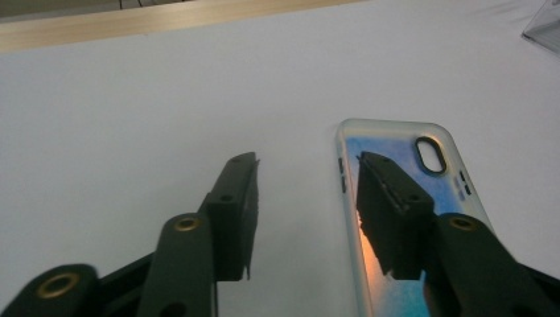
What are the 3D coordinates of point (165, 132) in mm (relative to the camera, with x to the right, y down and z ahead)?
(-72, -16, 180)

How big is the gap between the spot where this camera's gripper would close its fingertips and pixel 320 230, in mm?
47

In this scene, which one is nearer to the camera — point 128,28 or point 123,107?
point 123,107

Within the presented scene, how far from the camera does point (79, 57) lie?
0.216 meters

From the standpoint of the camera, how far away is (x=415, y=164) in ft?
0.594

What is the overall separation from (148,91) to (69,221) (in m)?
0.099

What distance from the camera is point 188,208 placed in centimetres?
15.0

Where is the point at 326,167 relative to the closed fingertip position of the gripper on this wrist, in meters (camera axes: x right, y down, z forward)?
(0.019, -0.002, 0.061)

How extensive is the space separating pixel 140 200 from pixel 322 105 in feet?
0.440

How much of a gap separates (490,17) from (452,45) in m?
0.095

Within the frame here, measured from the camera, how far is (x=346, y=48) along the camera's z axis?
0.847ft

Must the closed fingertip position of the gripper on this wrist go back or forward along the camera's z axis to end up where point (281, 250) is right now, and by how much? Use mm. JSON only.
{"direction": "forward", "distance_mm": 27}

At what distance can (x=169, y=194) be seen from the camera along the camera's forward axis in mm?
154

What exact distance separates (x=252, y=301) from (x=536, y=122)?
246 millimetres

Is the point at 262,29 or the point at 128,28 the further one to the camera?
the point at 128,28

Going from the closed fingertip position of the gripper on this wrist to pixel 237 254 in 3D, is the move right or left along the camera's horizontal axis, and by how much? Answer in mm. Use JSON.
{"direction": "left", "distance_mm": 21}

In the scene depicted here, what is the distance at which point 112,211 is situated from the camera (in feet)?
0.476

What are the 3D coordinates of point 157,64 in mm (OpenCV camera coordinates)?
(-94, -73, 220)

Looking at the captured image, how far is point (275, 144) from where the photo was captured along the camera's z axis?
0.182 metres

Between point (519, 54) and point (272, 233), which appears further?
point (519, 54)

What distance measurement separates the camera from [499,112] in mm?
222

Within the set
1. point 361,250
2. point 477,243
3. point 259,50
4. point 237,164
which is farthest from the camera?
point 259,50

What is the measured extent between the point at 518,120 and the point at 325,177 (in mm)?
168

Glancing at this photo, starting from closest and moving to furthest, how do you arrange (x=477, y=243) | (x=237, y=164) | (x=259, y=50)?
(x=477, y=243) < (x=237, y=164) < (x=259, y=50)

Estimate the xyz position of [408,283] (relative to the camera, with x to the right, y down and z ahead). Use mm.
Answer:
(58, 56, 128)

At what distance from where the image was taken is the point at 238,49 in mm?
241

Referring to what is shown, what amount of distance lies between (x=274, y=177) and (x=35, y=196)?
4.91 inches
